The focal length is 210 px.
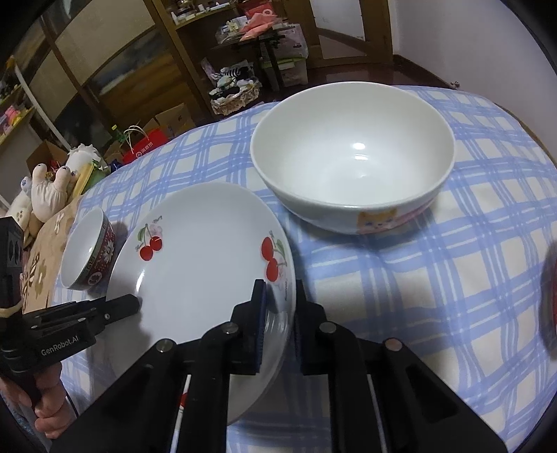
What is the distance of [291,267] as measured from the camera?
0.109 meters

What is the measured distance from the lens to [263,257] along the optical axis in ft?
0.465

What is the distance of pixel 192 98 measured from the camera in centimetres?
100.3

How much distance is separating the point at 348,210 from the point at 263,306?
5.8 centimetres

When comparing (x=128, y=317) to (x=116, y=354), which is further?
(x=128, y=317)

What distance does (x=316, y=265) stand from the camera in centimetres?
13.2

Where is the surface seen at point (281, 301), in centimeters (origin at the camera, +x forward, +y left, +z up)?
(11.0, -0.2, -3.7)

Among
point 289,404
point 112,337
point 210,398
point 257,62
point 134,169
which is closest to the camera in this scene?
point 210,398

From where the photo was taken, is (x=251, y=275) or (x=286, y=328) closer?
(x=286, y=328)

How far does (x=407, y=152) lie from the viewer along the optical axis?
13.5cm

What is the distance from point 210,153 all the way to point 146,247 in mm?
129

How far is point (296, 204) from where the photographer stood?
0.348ft

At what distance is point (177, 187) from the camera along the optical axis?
0.220 metres

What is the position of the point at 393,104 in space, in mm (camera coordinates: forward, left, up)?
(130, -92, 101)

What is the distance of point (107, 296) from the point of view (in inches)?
5.96

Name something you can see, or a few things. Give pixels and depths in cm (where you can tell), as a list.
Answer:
- cartoon cat (375, 221): 9.4 cm
- small red-patterned bowl (89, 254)
- blue checked cloth (435, 279): 10.7 cm

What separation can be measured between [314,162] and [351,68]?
1787 mm

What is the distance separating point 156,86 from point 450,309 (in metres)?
1.473
